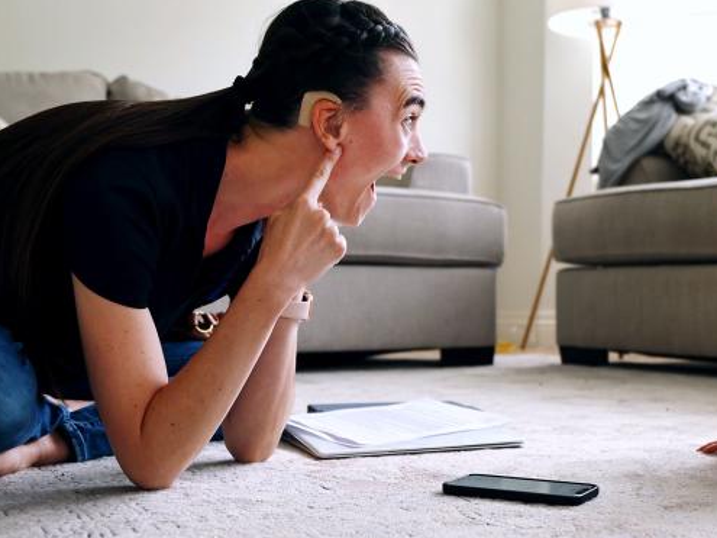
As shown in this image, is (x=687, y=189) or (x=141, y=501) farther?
(x=687, y=189)

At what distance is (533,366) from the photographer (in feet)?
9.59

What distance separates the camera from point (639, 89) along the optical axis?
3.93 meters

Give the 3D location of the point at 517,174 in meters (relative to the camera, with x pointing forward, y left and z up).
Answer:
(4.02, -0.63, 0.37)

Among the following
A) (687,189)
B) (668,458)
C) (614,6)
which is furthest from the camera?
(614,6)

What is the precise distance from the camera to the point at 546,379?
8.14 ft

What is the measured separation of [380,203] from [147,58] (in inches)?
53.7

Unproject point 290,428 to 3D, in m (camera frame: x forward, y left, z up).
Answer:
(1.48, 0.09, -0.23)

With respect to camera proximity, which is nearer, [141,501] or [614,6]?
[141,501]

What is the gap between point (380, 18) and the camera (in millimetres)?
1132

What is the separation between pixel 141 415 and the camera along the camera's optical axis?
1.03m

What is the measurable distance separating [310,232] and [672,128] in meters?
2.08

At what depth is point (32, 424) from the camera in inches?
45.9

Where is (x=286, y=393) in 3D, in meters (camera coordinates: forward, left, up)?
(1.30, 0.09, -0.15)

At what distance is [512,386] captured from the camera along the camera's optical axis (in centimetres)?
232

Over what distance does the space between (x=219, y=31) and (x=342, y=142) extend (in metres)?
2.77

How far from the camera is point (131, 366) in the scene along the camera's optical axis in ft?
3.33

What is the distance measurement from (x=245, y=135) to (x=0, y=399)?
1.18 feet

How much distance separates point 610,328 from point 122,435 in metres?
1.94

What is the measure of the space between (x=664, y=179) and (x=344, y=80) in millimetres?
1980

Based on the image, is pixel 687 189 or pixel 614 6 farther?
pixel 614 6

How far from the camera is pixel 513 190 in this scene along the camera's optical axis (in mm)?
4046

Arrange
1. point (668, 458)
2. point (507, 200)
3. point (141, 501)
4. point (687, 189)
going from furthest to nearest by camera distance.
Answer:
point (507, 200)
point (687, 189)
point (668, 458)
point (141, 501)
